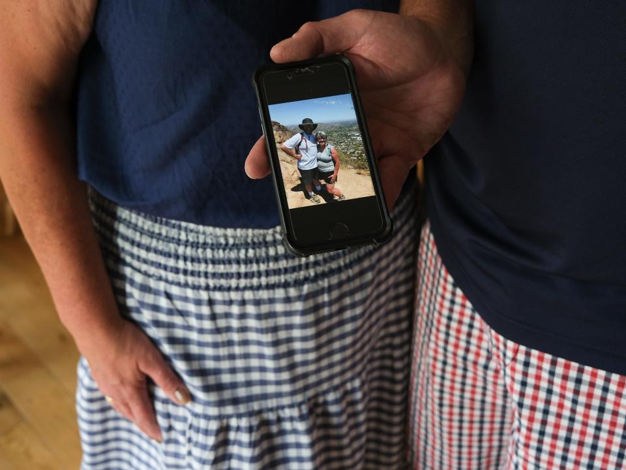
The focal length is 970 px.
Prompt: Set the gripper width for the smartphone: how wide is it?
Response: Something like 72 mm.

Prompt: How wide must the gripper open to fit around the black phone case?
Response: Maybe 74 mm.

Prompt: Looking at this picture, how long is the black phone case?
Response: 137 mm.

Prompt: How long is it, the smartphone?
Response: close to 137 mm

